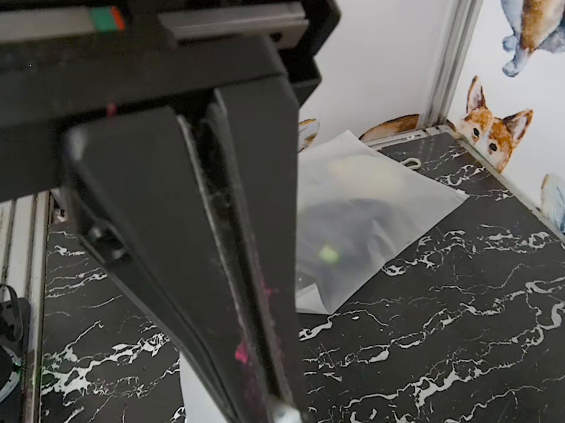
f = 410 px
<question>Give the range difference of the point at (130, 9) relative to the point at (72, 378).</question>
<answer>Just about -37 cm.</answer>
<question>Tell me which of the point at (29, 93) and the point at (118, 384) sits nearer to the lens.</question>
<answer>Should be the point at (29, 93).</answer>
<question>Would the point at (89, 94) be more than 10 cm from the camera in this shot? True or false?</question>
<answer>false</answer>
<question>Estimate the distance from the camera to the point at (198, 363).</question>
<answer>Close to 9 cm.</answer>
